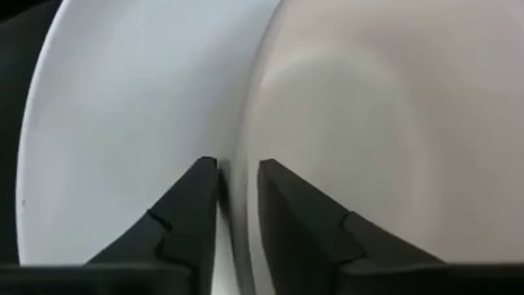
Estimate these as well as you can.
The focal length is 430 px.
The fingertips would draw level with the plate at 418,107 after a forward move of 8 centimetres.
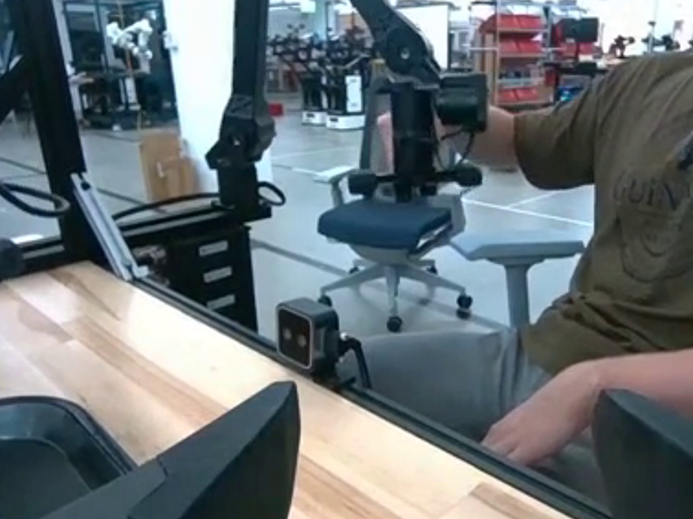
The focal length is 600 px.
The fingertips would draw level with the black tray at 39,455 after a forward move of 22 centimetres.
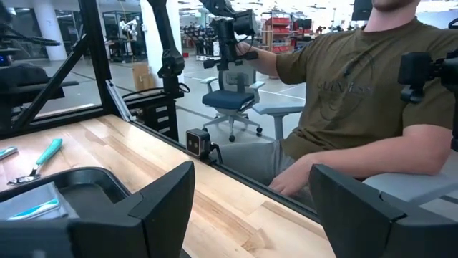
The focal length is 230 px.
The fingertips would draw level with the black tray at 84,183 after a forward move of 24 centimetres.
